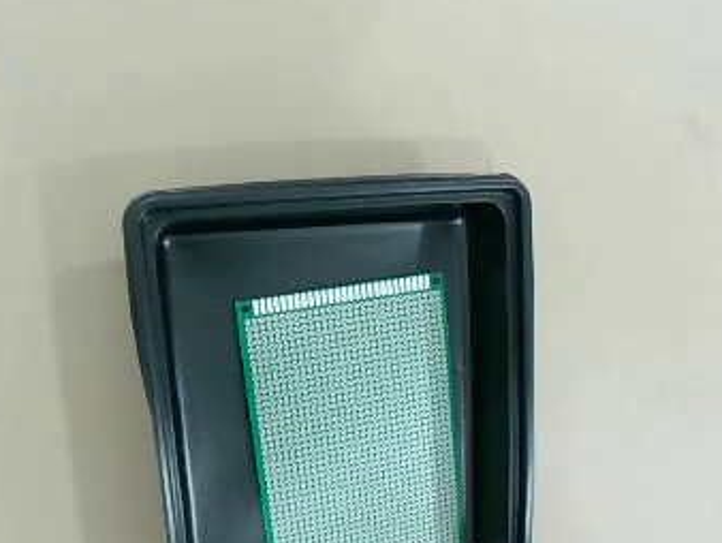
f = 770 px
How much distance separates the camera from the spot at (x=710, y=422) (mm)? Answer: 352 millimetres.
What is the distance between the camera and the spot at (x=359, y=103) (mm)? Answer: 280 millimetres.
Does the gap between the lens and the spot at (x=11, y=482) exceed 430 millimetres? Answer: No.
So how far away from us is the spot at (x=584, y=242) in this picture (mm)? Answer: 318 millimetres.
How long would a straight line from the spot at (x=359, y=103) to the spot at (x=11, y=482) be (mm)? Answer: 184 millimetres.
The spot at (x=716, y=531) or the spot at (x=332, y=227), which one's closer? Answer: The spot at (x=332, y=227).
